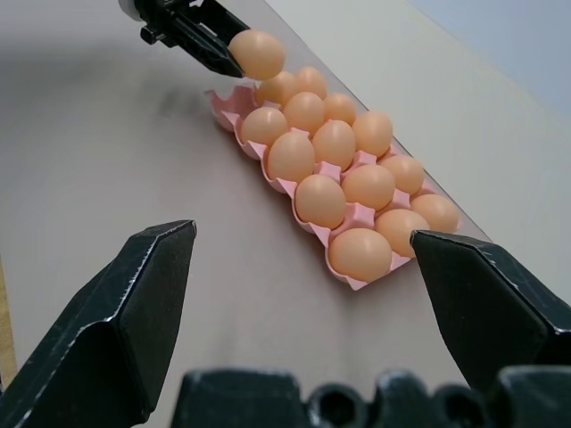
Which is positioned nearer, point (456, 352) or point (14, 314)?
point (456, 352)

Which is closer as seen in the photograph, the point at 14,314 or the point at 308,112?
the point at 14,314

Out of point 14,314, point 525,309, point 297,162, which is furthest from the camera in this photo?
point 297,162

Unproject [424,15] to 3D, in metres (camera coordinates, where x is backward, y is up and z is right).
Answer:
(-0.626, 0.355, 0.256)

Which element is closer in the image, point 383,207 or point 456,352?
point 456,352

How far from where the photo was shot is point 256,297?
243 millimetres

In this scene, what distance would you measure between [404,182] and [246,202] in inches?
5.34

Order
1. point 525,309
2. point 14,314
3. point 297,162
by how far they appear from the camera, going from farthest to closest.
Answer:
point 297,162, point 14,314, point 525,309

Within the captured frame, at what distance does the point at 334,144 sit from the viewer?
30.2cm

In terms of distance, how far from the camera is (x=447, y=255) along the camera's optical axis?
0.278 ft

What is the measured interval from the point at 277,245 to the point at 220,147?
12.0cm

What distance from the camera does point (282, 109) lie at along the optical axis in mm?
337

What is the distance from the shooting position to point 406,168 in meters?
0.299

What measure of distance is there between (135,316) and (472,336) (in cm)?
6.8

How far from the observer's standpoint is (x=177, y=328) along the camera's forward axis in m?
0.087

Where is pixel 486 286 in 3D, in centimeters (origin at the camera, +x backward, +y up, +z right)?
(-7.0, -1.5, 4.1)

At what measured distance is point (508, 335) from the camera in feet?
0.212

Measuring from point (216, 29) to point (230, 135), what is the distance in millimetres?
96

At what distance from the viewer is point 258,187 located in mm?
317

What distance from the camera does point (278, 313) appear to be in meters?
0.239

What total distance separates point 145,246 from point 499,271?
0.070 m

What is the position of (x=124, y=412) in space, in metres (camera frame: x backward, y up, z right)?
(-0.064, -0.036, -0.028)

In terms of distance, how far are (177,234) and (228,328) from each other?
0.501 ft
